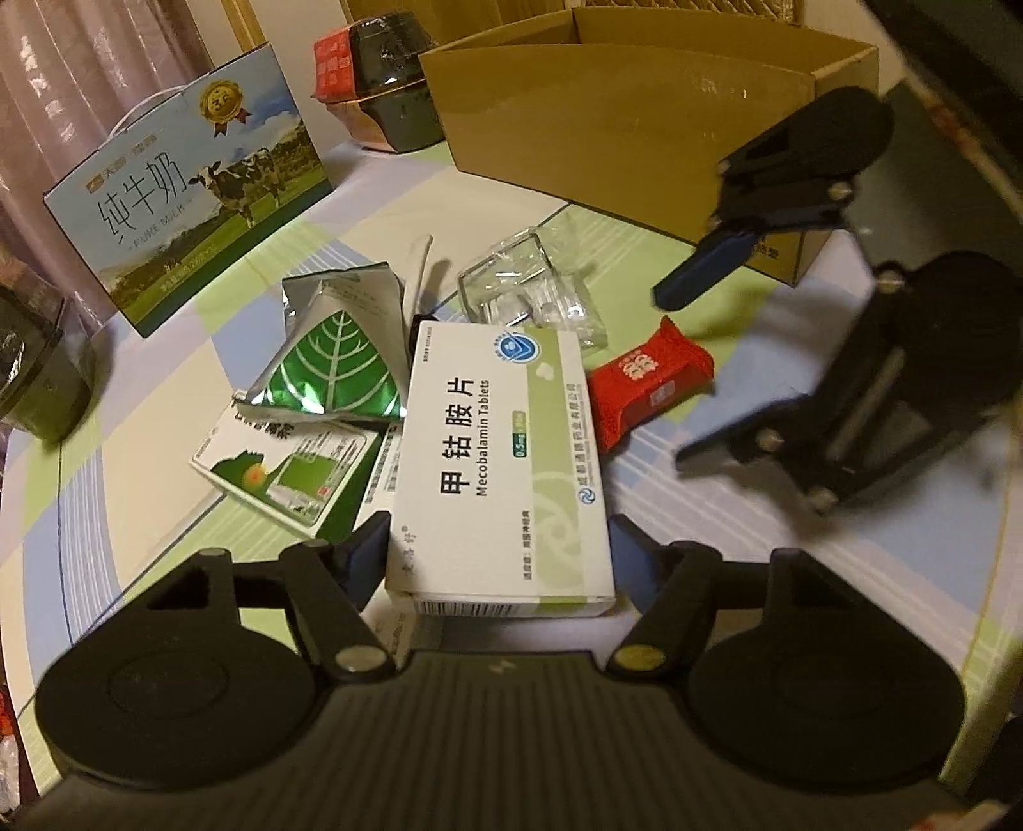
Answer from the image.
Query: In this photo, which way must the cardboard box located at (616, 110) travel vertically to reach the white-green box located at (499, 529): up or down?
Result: down
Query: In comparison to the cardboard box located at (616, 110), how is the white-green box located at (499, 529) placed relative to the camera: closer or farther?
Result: closer
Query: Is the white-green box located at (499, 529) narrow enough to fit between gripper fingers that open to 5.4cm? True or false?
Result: false
